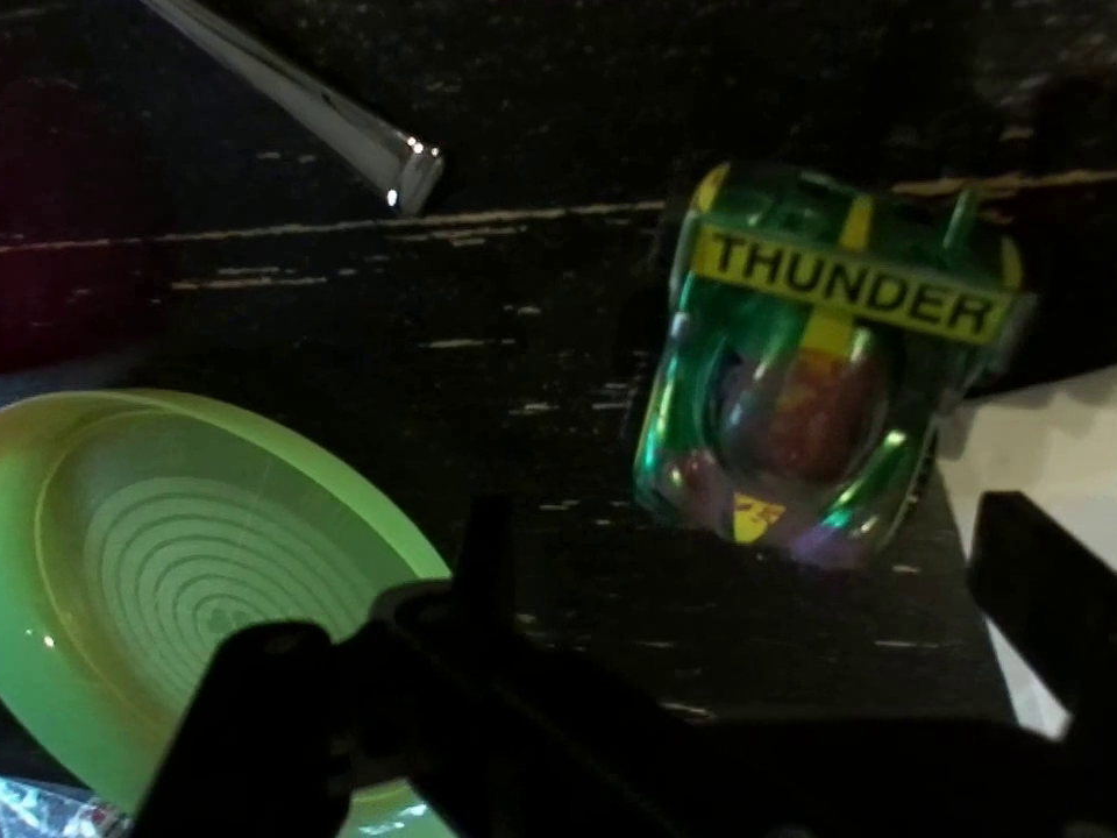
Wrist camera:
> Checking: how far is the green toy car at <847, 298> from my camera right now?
Looks like 5.1 inches.
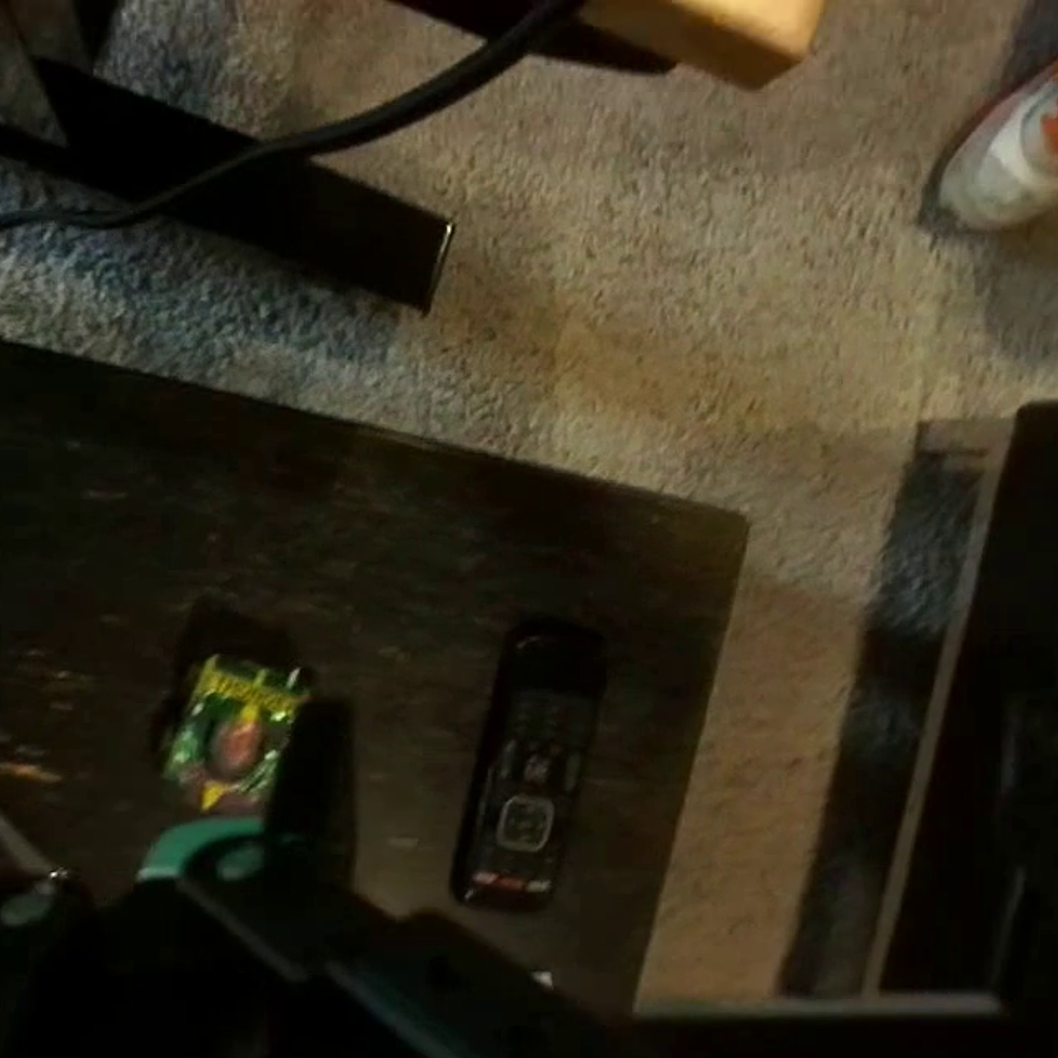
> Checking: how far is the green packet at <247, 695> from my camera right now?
Looks like 24.2 inches.
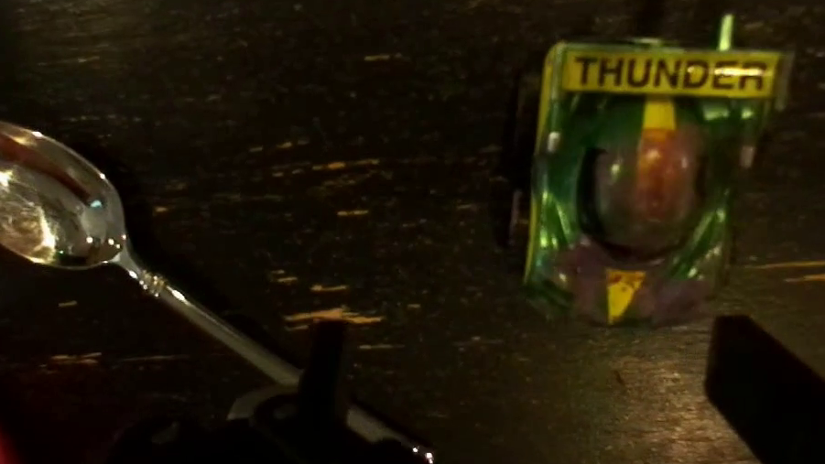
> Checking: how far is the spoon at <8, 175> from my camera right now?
Looks like 8.2 inches.
